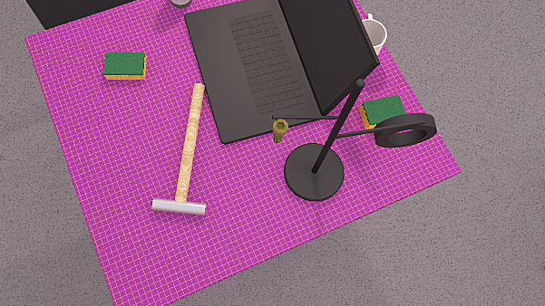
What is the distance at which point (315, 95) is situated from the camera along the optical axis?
1.08 m

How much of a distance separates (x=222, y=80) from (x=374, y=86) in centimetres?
36.0

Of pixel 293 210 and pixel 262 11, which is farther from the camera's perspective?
pixel 262 11

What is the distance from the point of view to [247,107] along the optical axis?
41.71 inches

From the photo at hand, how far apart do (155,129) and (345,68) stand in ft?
1.44

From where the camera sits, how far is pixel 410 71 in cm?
223.7

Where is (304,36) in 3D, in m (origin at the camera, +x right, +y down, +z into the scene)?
(0.074, -0.271, 1.083)

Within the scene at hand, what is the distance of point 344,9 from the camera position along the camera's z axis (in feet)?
3.10

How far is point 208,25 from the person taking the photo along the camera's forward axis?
3.693 feet

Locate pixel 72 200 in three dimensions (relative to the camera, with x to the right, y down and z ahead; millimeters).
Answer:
(-839, 199, 1911)

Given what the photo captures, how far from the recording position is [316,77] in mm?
1060

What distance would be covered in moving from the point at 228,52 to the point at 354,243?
112.9 centimetres

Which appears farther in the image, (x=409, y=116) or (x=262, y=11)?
(x=262, y=11)

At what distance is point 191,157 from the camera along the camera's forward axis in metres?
1.00

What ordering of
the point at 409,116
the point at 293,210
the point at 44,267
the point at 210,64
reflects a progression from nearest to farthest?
1. the point at 409,116
2. the point at 293,210
3. the point at 210,64
4. the point at 44,267

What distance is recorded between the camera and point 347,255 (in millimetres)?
1919

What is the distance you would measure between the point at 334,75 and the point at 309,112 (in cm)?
10.8
